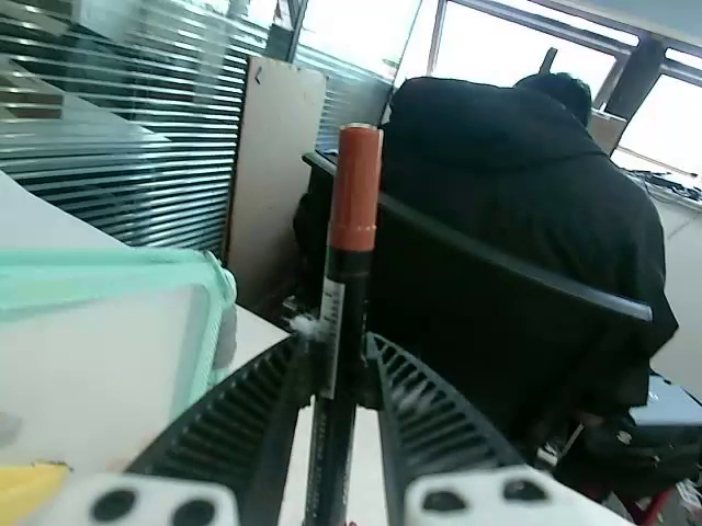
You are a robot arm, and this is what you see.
Seen from the camera, point 158,151 lies at a depth of 104.9 centimetres.
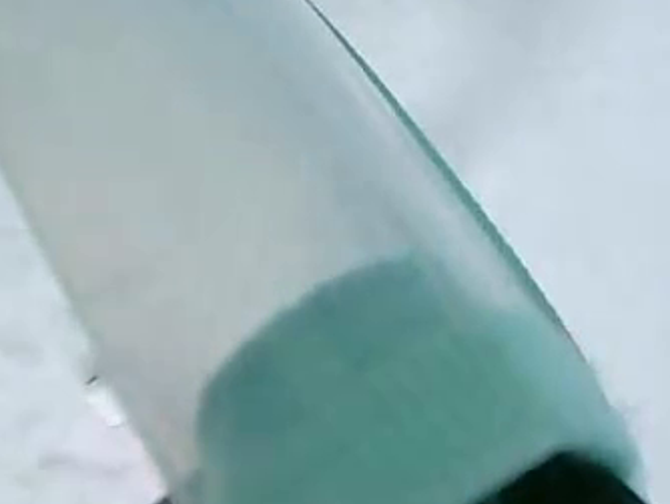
Seen from the camera, point 41,352 lies at a depth of 28.5 centimetres.
